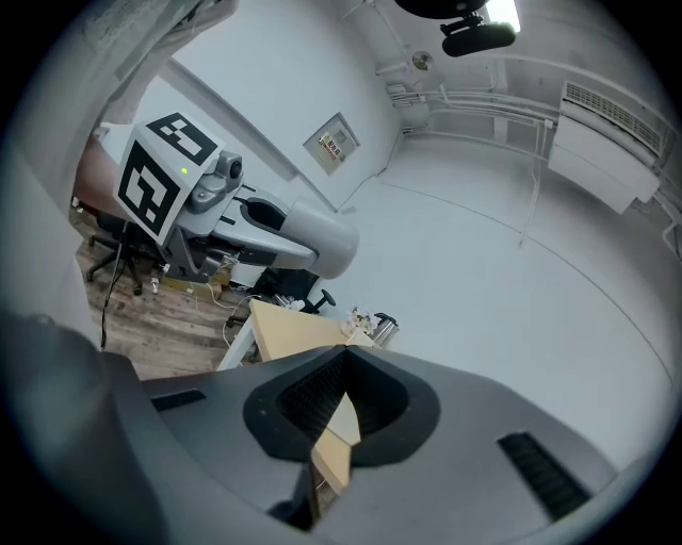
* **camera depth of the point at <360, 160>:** 164 cm
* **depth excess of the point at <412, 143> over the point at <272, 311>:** 115 cm
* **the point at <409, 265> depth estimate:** 128 cm
